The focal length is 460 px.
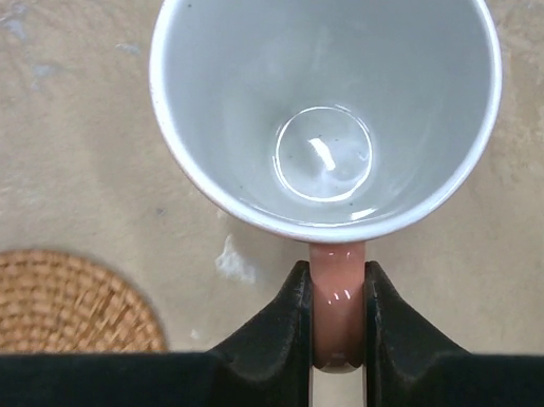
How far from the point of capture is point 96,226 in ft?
0.678

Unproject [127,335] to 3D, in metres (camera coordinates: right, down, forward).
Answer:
(-0.058, 0.054, 0.196)

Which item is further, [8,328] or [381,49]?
[8,328]

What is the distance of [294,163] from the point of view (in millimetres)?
162

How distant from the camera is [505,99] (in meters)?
0.220

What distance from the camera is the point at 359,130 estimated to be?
0.160 m

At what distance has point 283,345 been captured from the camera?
0.259ft

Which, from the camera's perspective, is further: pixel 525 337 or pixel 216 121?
pixel 525 337

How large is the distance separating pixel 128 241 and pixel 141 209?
0.015m

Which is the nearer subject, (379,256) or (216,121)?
(216,121)

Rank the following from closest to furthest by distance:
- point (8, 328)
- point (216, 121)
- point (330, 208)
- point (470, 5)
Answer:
point (470, 5)
point (216, 121)
point (330, 208)
point (8, 328)

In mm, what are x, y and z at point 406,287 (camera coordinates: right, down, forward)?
(62, 39, 206)

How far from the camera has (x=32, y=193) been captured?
208mm

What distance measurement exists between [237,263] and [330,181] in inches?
2.66

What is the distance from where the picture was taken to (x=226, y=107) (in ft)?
0.440

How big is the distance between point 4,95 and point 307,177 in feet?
0.458

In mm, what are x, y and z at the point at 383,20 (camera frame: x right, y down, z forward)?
(31, -51, 127)

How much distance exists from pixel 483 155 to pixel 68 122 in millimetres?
191

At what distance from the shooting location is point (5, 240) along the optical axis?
20.5 cm

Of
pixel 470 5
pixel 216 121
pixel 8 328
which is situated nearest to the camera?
pixel 470 5

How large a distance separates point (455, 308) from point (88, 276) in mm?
162

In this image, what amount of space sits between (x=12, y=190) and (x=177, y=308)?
0.084 meters

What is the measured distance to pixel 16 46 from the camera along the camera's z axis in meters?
0.217
